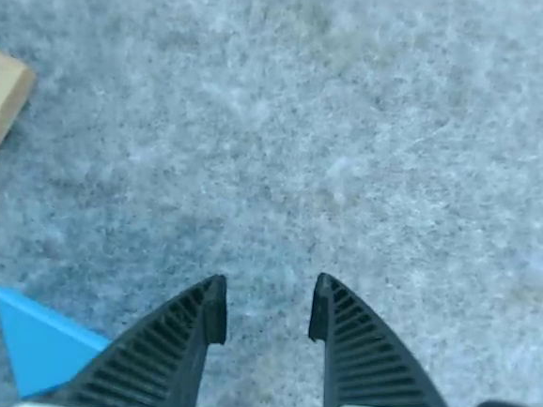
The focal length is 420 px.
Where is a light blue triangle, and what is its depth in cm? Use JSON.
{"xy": [49, 348], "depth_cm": 12.5}
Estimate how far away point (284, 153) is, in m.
0.14
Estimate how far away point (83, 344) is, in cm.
12.3
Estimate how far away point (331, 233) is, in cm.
13.7
